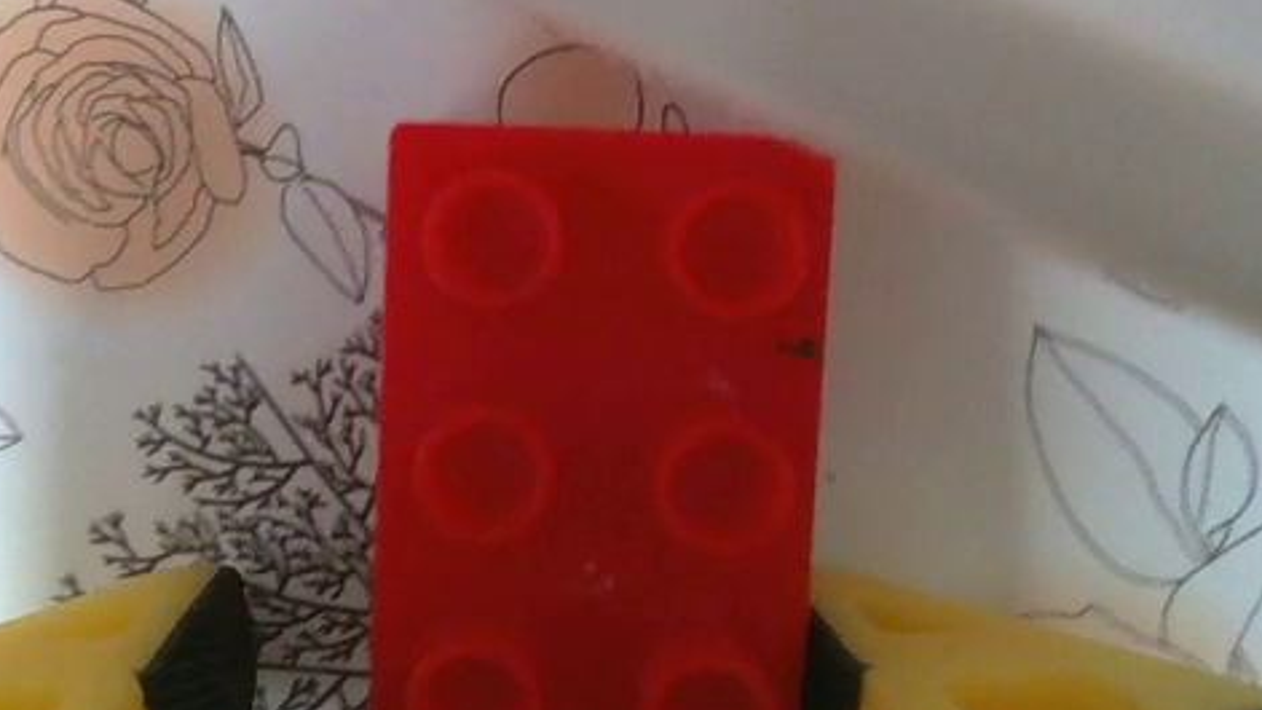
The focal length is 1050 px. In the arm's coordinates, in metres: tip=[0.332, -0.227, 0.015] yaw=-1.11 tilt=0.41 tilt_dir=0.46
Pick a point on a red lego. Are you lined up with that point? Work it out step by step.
Red lego: at (598, 395)
Spot straight below the gripper: (500, 614)
Gap right in the picture ≈ 0.006 m
Gap up in the picture ≈ 0.024 m
Picture right, in the arm's axes = (cos(yaw), sin(yaw)) = (cos(-1.11), sin(-1.11)) = (0.445, -0.896)
Picture up, in the arm's axes = (-sin(yaw), cos(yaw)) = (0.896, 0.445)
Move = gap right · picture right + gap up · picture up = 0.006 · (0.445, -0.896) + 0.024 · (0.896, 0.445) = (0.024, 0.005) m
New position = tip + move = (0.332, -0.227) + (0.024, 0.005) = (0.356, -0.222) m
Distance to move = √(0.024² + 0.005²) = 0.025 m
Lined up (within 0.02 m)? 0.025 ≥ 0.02, so no
